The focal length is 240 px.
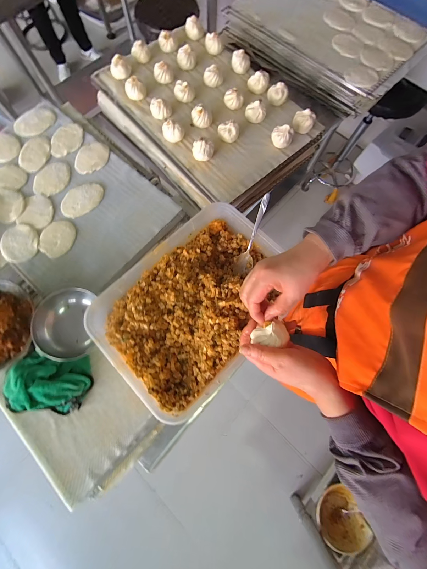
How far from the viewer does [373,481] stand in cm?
28.0

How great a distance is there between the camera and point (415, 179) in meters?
0.304

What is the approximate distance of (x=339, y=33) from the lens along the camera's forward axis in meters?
0.757

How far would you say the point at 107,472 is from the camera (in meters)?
0.494

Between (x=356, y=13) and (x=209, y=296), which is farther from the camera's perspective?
(x=356, y=13)

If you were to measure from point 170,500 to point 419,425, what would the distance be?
138.8 centimetres

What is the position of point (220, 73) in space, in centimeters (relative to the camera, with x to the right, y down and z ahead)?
(1.8, -62.6, 67.2)

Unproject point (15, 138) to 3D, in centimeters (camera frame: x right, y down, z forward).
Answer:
(-58.3, -43.0, 66.9)

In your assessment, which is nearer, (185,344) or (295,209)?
(185,344)

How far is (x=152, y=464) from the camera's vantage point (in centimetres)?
55.1

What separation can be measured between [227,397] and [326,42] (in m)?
1.568

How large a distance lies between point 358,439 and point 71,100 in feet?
7.897

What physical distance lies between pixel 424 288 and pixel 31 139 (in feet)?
3.107

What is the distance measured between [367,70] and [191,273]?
85.2cm

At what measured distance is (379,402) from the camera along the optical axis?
0.239 meters

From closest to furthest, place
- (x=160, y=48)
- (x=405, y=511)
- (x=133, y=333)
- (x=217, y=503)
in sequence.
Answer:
(x=405, y=511), (x=133, y=333), (x=160, y=48), (x=217, y=503)

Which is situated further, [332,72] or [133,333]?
[332,72]

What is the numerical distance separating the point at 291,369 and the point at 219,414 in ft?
3.832

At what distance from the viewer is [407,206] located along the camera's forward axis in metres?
0.301

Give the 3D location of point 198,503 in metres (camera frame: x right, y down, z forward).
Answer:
(-0.076, 1.073, 1.222)

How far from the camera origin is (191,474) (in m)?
1.234

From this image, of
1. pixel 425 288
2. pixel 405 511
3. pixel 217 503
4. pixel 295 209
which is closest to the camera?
pixel 425 288

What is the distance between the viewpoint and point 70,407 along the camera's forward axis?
1.646ft
